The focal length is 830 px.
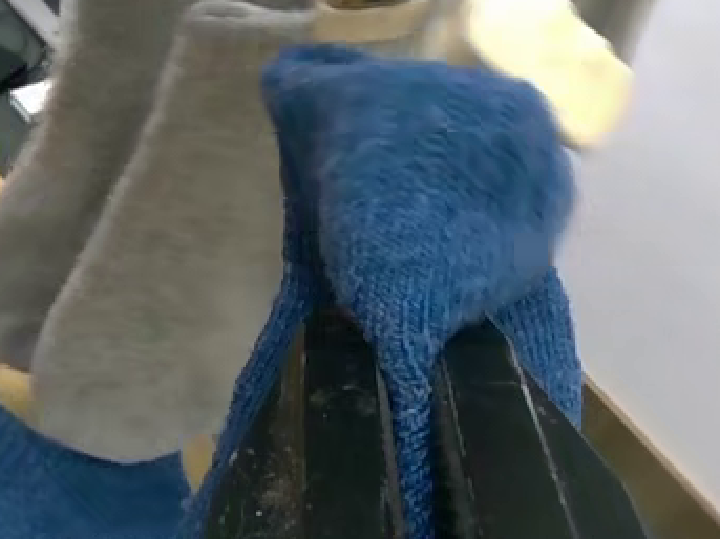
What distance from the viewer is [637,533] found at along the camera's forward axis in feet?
0.211

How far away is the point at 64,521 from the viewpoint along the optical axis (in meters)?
0.265

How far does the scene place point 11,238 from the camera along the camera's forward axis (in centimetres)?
21.2

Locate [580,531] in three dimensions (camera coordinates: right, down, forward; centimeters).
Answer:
(1.6, 2.0, 6.3)

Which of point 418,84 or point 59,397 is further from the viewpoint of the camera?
point 59,397

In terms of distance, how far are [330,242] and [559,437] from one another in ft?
0.086

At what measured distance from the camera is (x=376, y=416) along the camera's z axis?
0.068 meters

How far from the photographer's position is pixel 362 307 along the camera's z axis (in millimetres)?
74

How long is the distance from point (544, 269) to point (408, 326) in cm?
2.5

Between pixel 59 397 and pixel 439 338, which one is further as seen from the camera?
pixel 59 397

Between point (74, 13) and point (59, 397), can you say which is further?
point (59, 397)

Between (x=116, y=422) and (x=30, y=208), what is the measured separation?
0.079 m

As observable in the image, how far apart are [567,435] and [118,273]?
0.156 meters

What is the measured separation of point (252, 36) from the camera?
0.156 metres

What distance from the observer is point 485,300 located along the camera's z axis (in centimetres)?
8.1

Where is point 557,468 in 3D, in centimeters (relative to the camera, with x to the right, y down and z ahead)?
(1.6, 1.6, 6.7)

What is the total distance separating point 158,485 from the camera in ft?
0.915

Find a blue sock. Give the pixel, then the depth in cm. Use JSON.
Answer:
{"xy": [427, 202], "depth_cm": 7.7}
